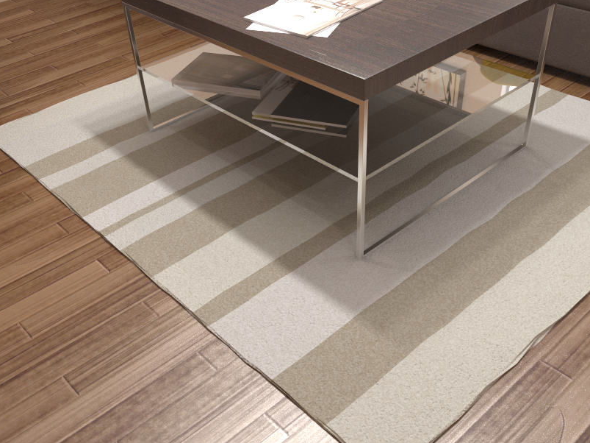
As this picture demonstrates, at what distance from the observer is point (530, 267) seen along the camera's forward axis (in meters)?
1.81

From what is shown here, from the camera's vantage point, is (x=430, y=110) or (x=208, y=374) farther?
(x=430, y=110)

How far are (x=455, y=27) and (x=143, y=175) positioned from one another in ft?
3.75

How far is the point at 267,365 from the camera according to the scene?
5.13 ft

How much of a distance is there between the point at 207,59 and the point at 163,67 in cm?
16

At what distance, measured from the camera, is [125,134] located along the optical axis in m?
2.51

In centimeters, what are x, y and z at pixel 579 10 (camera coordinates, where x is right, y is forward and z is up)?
(107, 253, 79)

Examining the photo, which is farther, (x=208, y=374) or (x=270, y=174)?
(x=270, y=174)

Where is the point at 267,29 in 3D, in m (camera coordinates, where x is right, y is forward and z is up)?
(-0.08, 1.81, 0.53)

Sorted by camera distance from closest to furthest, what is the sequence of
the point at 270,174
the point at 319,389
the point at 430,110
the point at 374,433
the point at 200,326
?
the point at 374,433 → the point at 319,389 → the point at 200,326 → the point at 430,110 → the point at 270,174

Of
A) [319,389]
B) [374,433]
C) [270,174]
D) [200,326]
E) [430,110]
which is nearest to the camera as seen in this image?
[374,433]

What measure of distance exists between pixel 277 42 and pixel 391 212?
0.64 meters

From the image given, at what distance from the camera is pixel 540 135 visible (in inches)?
93.1

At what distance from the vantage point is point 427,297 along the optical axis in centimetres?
173

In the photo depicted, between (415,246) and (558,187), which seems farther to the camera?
(558,187)

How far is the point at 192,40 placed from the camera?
3.27m

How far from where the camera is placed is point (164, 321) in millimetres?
1710

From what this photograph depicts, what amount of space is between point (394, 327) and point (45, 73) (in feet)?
7.20

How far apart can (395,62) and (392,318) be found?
635 mm

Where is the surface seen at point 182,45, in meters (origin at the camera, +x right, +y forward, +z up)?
(-0.55, 3.22, 0.87)

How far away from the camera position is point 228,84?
2177mm

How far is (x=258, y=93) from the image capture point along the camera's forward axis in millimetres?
2141

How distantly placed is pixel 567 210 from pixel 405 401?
2.96 ft
